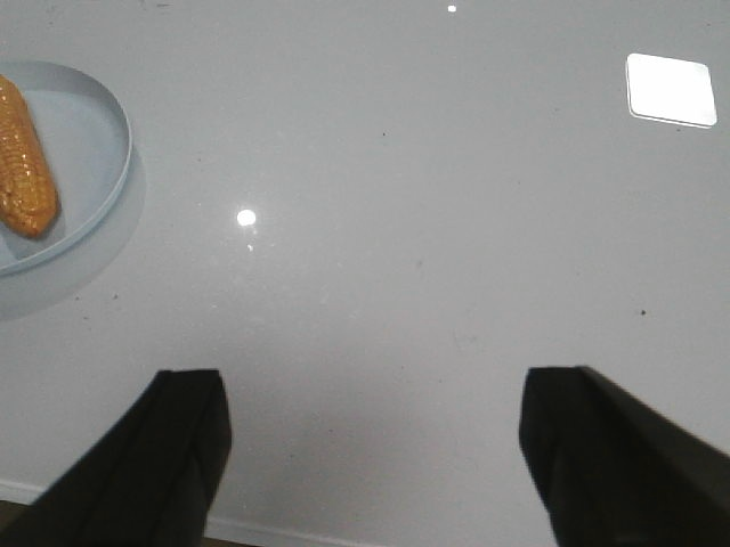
depth from camera for the corn @ (25, 160)
[a] 0.368 meters [b] 0.081 meters [c] 0.135 meters [d] 0.223 meters
-> a
Check whether the distance from the camera to pixel (257, 454) exceeds 0.13 meters.
[a] No [b] Yes
-> b
Does pixel (203, 499) appear closer to the camera than pixel (459, 18) in this picture?
[a] Yes [b] No
-> a
Tell me the distance between the camera and pixel (396, 498).
[a] 0.505 meters [b] 0.313 meters
-> b
